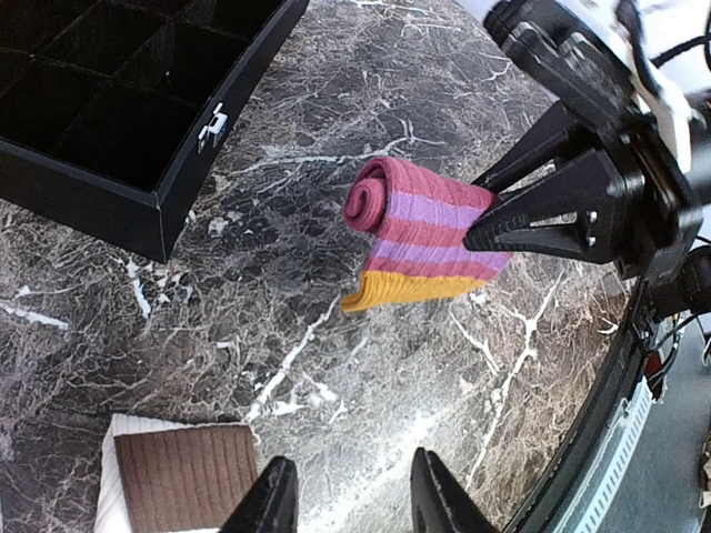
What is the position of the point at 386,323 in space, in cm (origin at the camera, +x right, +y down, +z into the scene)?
(2.9, 4.1, 27.7)

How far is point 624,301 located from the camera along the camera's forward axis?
430mm

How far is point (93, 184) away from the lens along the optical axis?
0.156 m

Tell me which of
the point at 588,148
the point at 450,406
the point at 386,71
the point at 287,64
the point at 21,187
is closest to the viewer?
the point at 588,148

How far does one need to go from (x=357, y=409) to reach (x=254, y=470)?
83mm

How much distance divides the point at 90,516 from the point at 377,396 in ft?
0.675

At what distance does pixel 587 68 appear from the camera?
0.279 feet

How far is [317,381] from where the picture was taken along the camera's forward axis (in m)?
0.242

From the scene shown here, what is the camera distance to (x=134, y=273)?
0.220 m

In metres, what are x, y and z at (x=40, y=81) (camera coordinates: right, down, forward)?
(-0.221, -0.135, 0.190)

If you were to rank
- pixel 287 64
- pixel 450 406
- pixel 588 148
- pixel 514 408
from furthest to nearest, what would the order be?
pixel 287 64, pixel 514 408, pixel 450 406, pixel 588 148

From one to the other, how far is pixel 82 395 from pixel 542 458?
1.203 feet

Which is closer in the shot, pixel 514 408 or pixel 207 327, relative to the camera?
pixel 207 327

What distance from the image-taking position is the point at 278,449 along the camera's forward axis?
0.216 m

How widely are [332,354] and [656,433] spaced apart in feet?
1.571

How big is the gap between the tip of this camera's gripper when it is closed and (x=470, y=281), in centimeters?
13.9

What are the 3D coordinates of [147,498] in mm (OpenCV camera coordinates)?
(-106, 122, 158)

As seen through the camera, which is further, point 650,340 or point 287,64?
point 650,340

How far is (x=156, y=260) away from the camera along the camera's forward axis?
225mm

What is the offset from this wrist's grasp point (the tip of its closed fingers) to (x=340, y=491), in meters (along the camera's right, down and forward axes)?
(-0.006, 0.094, 0.129)

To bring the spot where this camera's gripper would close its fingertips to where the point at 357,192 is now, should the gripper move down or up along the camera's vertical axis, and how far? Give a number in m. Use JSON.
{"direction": "up", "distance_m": 0.083}

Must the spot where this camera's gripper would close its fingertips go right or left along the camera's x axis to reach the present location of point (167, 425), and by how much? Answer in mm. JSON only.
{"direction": "left", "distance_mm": 100}

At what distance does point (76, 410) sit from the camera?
0.176 m

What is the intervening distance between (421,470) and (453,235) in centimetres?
11.0

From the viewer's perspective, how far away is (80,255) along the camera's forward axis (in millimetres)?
208

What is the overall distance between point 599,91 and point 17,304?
0.311 metres
